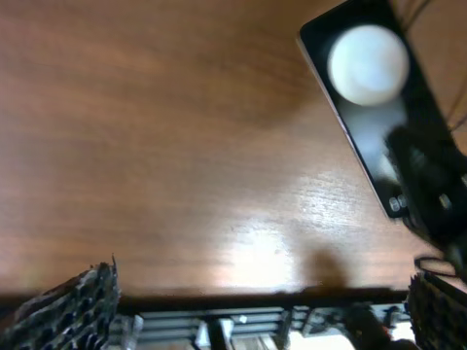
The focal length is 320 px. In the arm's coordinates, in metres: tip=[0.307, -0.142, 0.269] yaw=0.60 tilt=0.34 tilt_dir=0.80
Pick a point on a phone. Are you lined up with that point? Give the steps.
Phone: at (412, 111)
Where the gripper would land: (182, 113)
Error right in the picture ≈ 0.151 m
Error up in the picture ≈ 0.024 m
Picture right, in the arm's axes = (cos(yaw), sin(yaw)) = (cos(0.60), sin(0.60)) = (0.825, 0.565)
Picture up, in the arm's axes = (-sin(yaw), cos(yaw)) = (-0.565, 0.825)
Move = error right · picture right + error up · picture up = 0.151 · (0.825, 0.565) + 0.024 · (-0.565, 0.825) = (0.111, 0.105) m
Goal = tip + move = (0.307, -0.142) + (0.111, 0.105) = (0.418, -0.037) m
Distance to move = √(0.111² + 0.105²) = 0.153 m
Lined up (within 0.02 m)? 0.153 ≥ 0.02, so no
